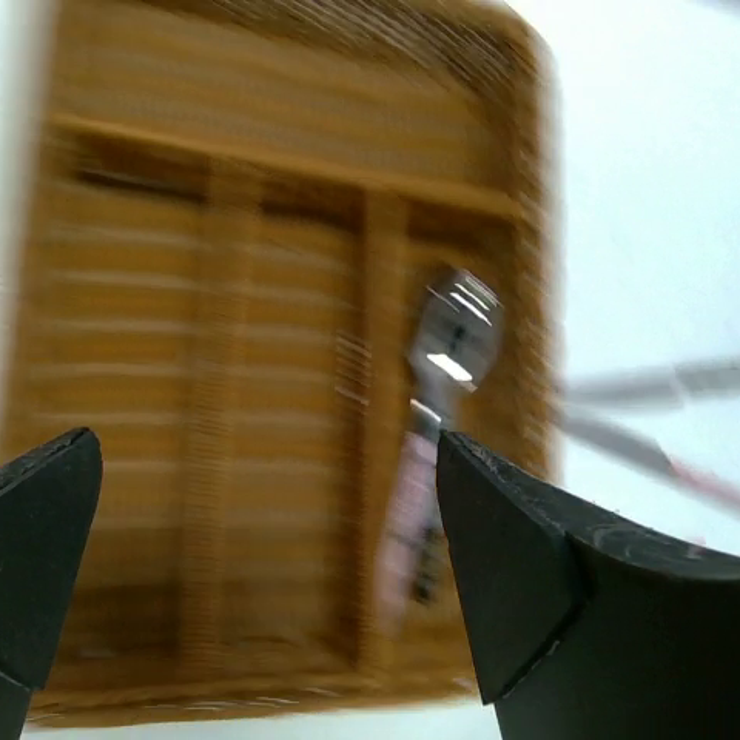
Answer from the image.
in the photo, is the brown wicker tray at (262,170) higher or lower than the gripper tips higher
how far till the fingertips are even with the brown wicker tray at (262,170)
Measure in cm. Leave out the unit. 20.3
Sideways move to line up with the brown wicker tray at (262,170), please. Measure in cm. left 0.9
